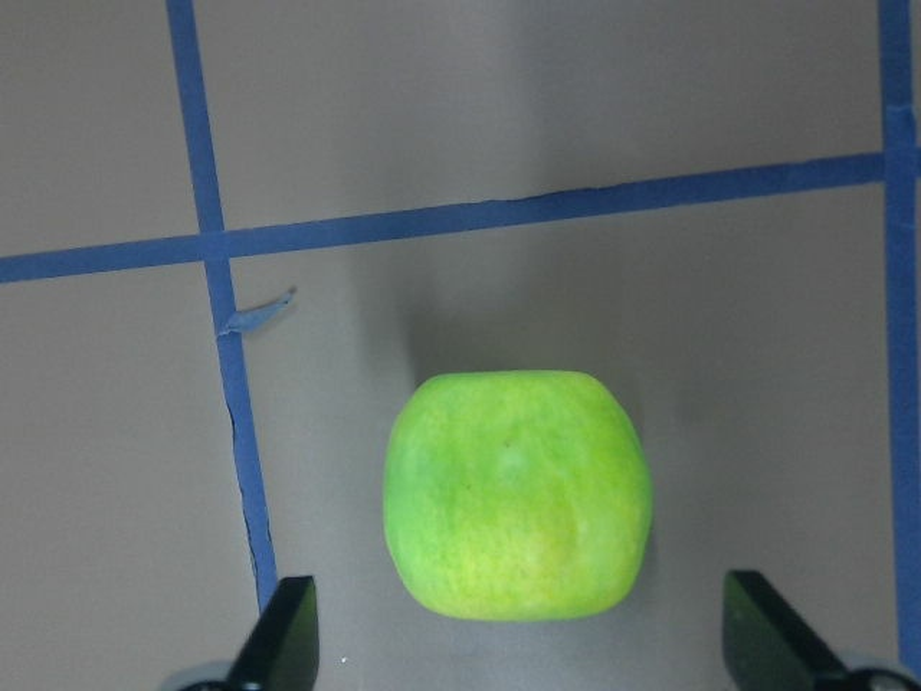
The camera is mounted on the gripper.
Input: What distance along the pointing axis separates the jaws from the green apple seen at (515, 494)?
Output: about 0.6 inches
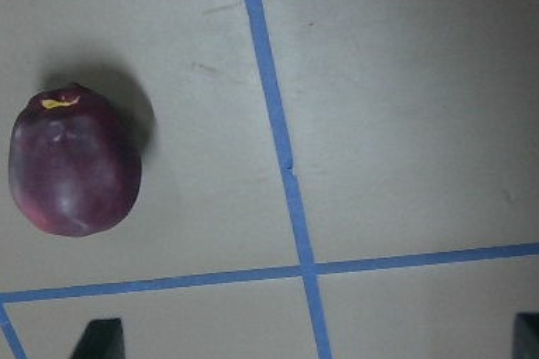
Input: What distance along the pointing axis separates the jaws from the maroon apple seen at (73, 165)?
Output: about 8.1 inches
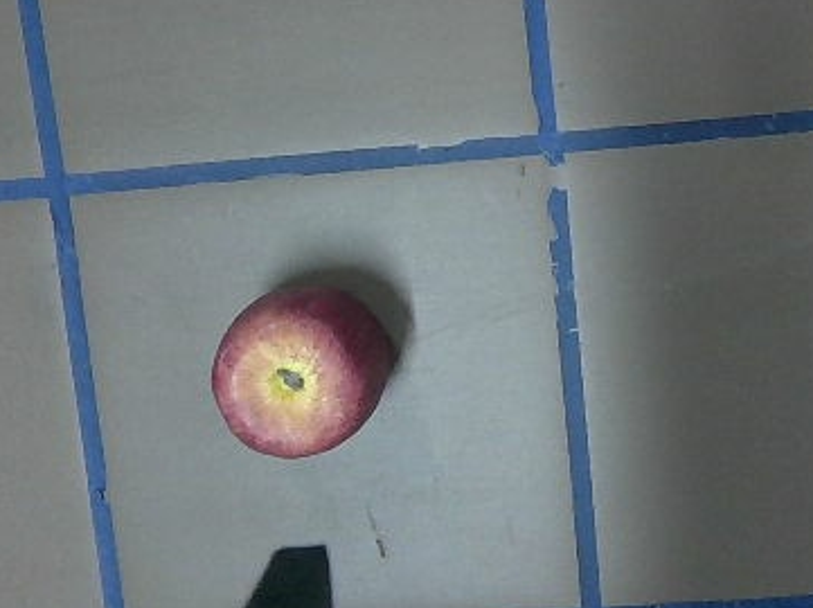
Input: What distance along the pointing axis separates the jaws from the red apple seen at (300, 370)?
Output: about 11.2 inches
